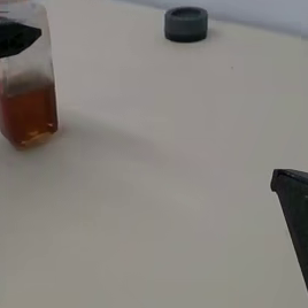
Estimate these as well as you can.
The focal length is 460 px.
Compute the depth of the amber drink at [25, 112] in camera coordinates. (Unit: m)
Roughly 0.42 m from the viewpoint.
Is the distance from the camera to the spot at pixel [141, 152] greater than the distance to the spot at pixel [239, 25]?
No
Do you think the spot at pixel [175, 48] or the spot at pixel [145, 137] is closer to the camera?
The spot at pixel [145, 137].
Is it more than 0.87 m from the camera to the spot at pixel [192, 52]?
No
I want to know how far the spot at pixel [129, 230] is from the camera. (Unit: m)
Roughly 0.35 m from the viewpoint.
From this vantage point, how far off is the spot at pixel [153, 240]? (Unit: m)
0.35 m from the camera.
